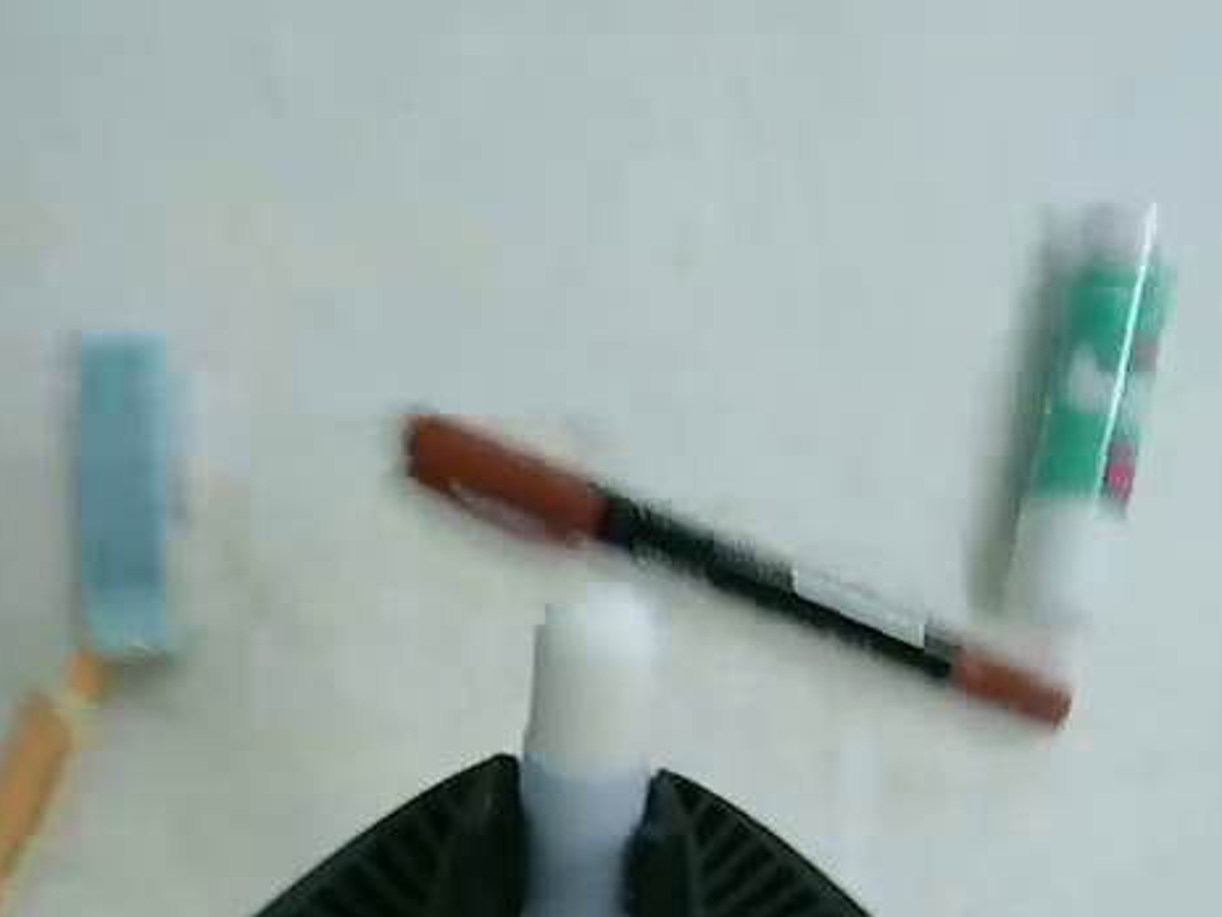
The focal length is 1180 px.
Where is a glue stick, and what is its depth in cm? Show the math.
Location: (1075, 499)
Edge pixels: (1049, 626), (1139, 211)
Size in the image = √((1139 - 1049)² + (626 - 211)²) = 425 px
Actual size ≈ 8.7 cm
Distance = focal length × actual size / size in the image = 1180 × 8.7 / 425 = 24.2 cm
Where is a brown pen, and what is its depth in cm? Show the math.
Location: (456, 459)
Edge pixels: (407, 440), (1069, 713)
Size in the image = √((1069 - 407)² + (713 - 440)²) = 716 px
Actual size ≈ 14.5 cm
Distance = focal length × actual size / size in the image = 1180 × 14.5 / 716 = 23.9 cm
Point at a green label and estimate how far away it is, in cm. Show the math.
Location: (1117, 309)
Edge pixels: (1079, 493), (1122, 270)
Size in the image = √((1122 - 1079)² + (493 - 270)²) = 227 px
Actual size ≈ 4.6 cm
Distance = focal length × actual size / size in the image = 1180 × 4.6 / 227 = 23.9 cm
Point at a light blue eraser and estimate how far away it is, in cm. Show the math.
Location: (122, 367)
Edge pixels: (123, 335), (130, 653)
Size in the image = √((130 - 123)² + (653 - 335)²) = 318 px
Actual size ≈ 6.2 cm
Distance = focal length × actual size / size in the image = 1180 × 6.2 / 318 = 23.0 cm
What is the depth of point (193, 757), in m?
0.23
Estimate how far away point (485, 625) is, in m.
0.24
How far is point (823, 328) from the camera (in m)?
0.24
